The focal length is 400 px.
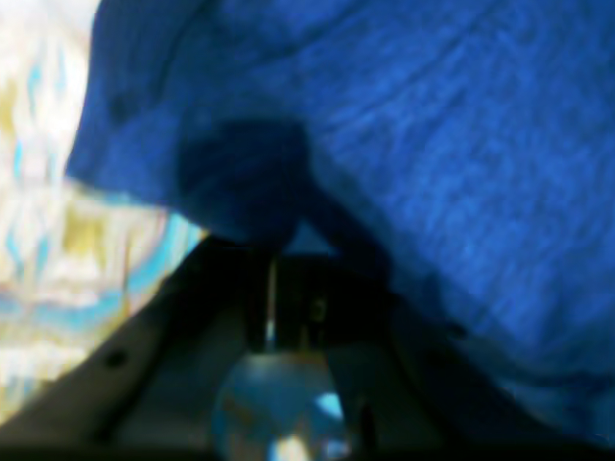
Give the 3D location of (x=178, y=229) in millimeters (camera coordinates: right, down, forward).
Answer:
(-34, 0, 101)

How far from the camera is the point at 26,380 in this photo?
106mm

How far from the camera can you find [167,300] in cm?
7.6

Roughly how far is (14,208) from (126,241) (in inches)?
1.22

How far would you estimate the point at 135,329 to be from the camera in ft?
0.224

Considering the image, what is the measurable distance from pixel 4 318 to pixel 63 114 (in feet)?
0.189

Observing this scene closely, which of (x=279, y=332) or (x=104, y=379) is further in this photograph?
(x=279, y=332)

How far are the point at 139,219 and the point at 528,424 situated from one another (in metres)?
0.091

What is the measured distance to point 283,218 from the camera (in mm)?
106

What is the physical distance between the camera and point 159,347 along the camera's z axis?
65 mm

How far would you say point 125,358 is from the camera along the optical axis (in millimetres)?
62

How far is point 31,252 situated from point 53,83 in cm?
4.5

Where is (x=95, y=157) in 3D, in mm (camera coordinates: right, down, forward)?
(-54, -19, 98)

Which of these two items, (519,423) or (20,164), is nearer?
(519,423)

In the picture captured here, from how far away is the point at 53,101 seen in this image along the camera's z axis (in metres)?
0.099

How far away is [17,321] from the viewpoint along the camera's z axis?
104 mm

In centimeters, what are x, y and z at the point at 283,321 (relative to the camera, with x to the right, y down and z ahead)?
(-0.6, 2.3, 9.8)

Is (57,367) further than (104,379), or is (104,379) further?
(57,367)

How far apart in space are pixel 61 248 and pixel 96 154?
0.091 feet

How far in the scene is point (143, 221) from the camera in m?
0.100
